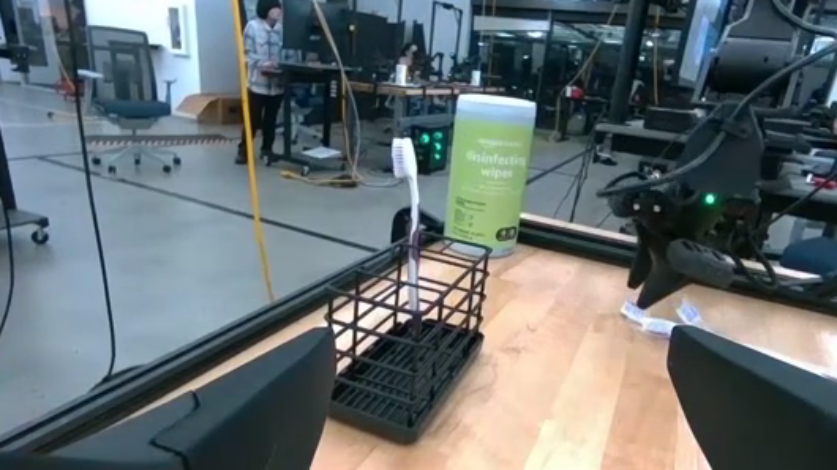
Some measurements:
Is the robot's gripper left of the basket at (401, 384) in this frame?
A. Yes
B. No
B
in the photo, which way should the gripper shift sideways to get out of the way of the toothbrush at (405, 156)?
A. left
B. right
B
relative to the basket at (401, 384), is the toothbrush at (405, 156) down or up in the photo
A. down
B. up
B
